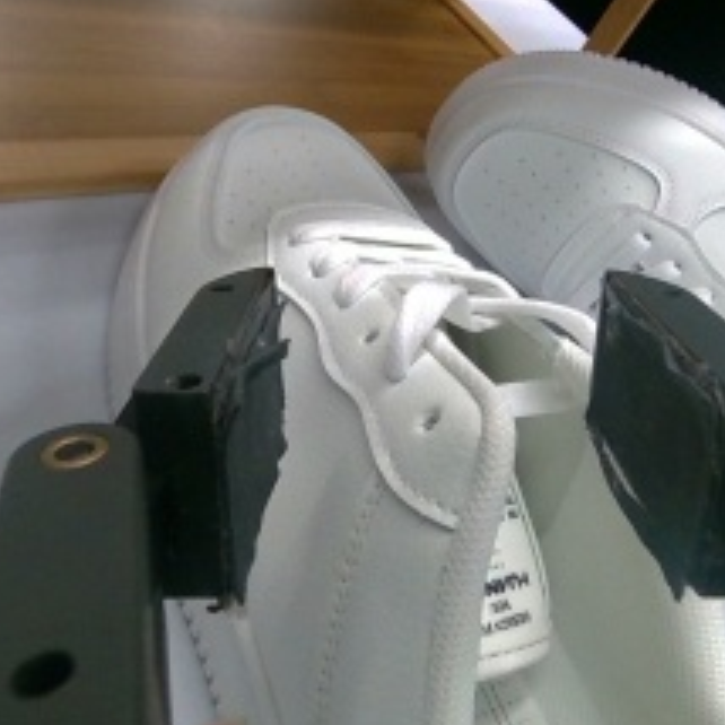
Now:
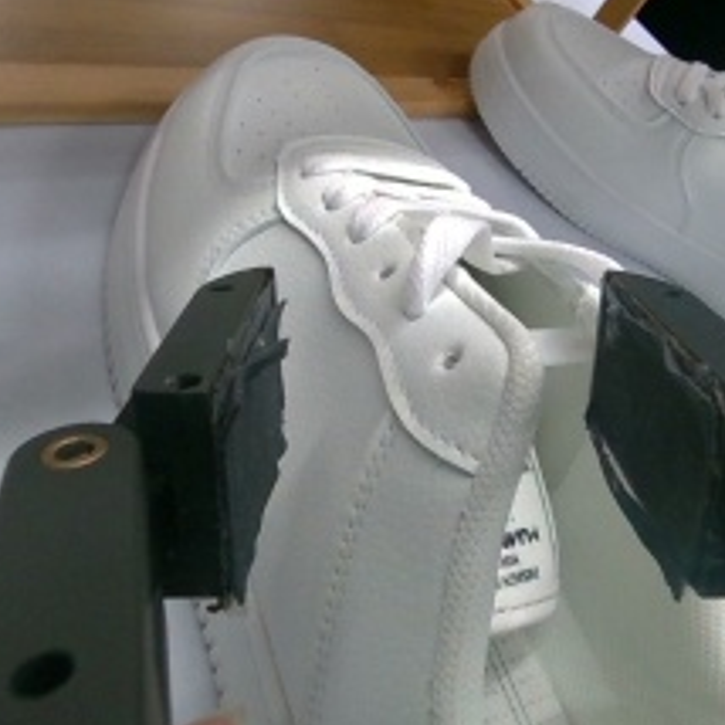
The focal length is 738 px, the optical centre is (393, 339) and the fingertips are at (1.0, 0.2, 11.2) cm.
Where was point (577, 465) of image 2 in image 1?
[571, 492]
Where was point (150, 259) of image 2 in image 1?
[150, 326]
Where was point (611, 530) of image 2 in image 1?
[605, 553]
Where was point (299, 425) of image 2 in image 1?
[293, 484]
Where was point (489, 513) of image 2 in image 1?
[470, 566]
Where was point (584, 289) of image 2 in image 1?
[559, 343]
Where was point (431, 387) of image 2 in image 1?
[412, 448]
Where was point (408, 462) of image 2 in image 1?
[393, 519]
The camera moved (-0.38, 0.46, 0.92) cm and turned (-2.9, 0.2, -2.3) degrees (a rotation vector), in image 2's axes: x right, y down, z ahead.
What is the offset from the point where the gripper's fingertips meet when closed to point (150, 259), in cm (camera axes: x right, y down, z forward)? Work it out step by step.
Same point in image 1: (150, 326)
Lens distortion: small
With the camera's turn undone = (150, 326) rotated by (2.9, -0.2, 2.3) degrees = (148, 279)
Parallax in y = 279 - 259 = 20 px
Pixels from centre = 279 - 339 = -60 px
Depth = (focal length * move down - pixels from centre * move ahead) / parallax = (738 * 0.46 - (-60) * 0.92) / 20 = (339.48 - (-55.2)) / 20 = 394.68 / 20 = 19.7 cm
Right of the camera = (x - centre x) * depth / focal length = (150 - 393) * 19.7 / 738 = -6.5 cm
Down from the camera = (y - centre y) * depth / focal length = (259 - 339) * 19.7 / 738 = -2.1 cm
From the fingertips = (right, down, depth) - fingertips = (-6.5, -2.1, 19.7) - (1.0, 0.2, 11.2) = (-7.5, -2.3, 8.5) cm
Is that point where the fingertips would close? no
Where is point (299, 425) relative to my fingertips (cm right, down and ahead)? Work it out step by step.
Same point in image 1: (293, 484)
Lens distortion: small, but the shift is too small to rely on once the turn is undone
Estimated depth ~ 14.0 cm
Right of the camera = (x - centre x) * depth / focal length = (299 - 393) * 14.0 / 738 = -1.8 cm
Down from the camera = (y - centre y) * depth / focal length = (425 - 339) * 14.0 / 738 = 1.6 cm
From the fingertips = (right, down, depth) - fingertips = (-1.8, 1.6, 14.0) - (1.0, 0.2, 11.2) = (-2.8, 1.4, 2.8) cm
Is that point where the fingertips would close? no
